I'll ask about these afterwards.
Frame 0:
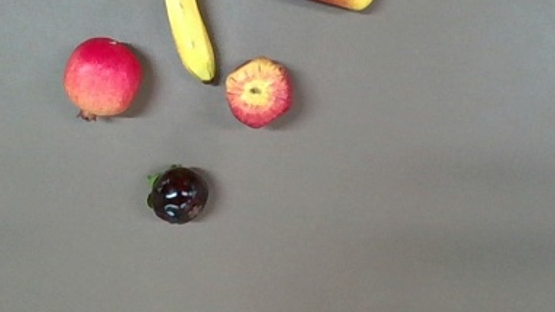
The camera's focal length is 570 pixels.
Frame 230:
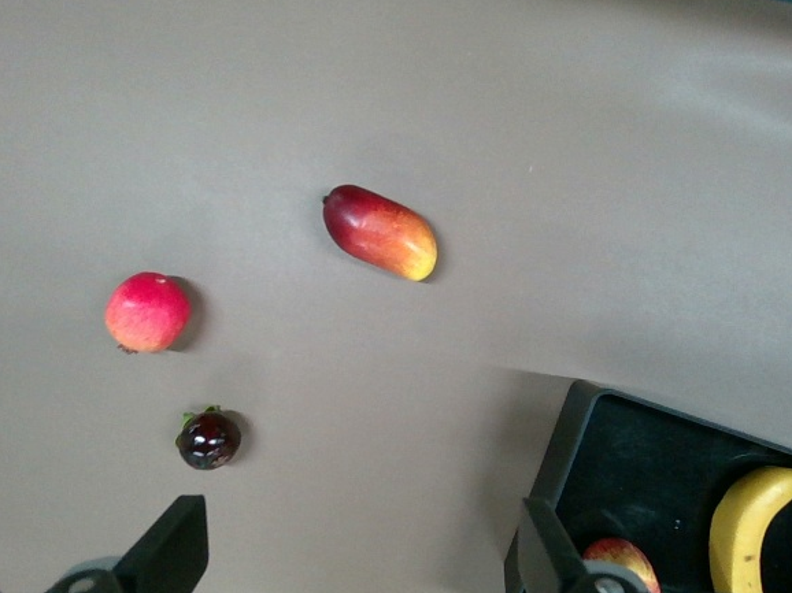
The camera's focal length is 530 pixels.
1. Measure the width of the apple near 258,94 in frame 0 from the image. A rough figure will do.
66 mm
